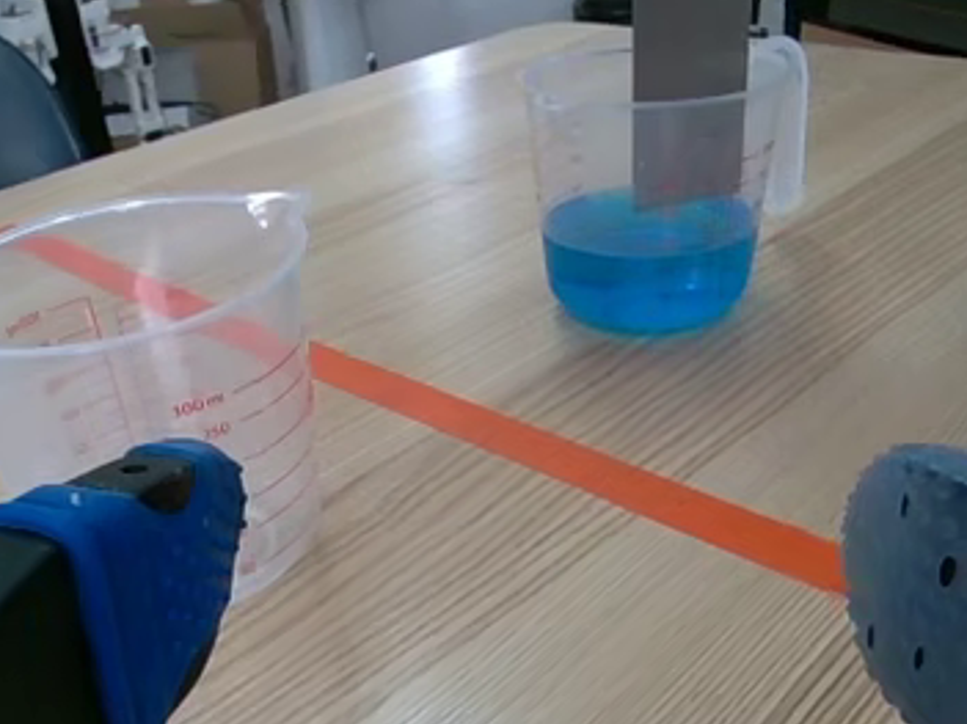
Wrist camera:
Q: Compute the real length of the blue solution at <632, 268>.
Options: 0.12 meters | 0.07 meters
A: 0.07 meters
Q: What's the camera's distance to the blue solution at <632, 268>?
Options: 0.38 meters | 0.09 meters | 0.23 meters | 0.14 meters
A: 0.38 meters
